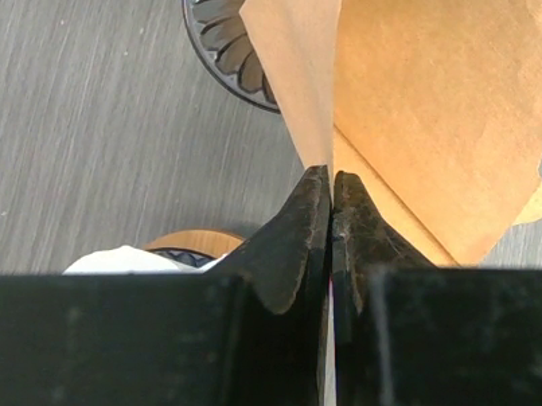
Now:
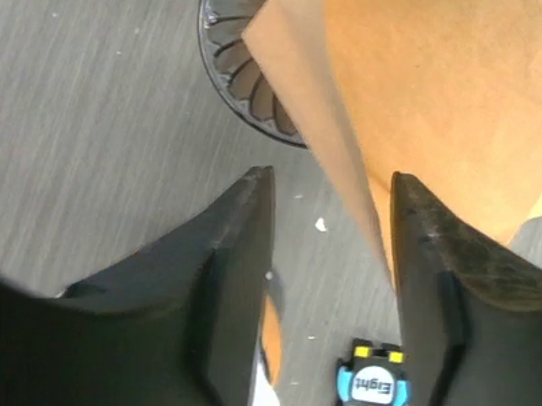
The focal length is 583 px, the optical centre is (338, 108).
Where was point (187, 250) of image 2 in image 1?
on the gripper
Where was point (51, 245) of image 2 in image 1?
[76, 243]
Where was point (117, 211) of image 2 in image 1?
[136, 206]
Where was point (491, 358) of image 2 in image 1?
on the gripper
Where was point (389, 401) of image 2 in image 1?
hidden
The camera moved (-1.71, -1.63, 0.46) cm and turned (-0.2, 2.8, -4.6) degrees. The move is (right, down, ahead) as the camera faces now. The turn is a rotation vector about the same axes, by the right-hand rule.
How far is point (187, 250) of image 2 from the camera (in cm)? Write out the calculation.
Match in image 1: it moves with the camera, so can't triangulate
Depth by eye ~ 8.9 cm
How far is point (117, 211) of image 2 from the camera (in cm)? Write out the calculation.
Match in image 1: (136, 206)
Lens distortion: small
Corrected for the turn = (136, 206) rotated by (0.2, -2.8, 4.6) degrees = (96, 188)
Parallax in y = 188 - 211 = -23 px
Pixels from centre = 188 - 108 = 80 px
Depth = (focal length * move down - pixels from centre * move ahead) / parallax = (583 * (-1.63) - 80 * 0.46) / (-23) = (-950.29 - 36.8) / (-23) = -987.09 / (-23) = 42.9 cm
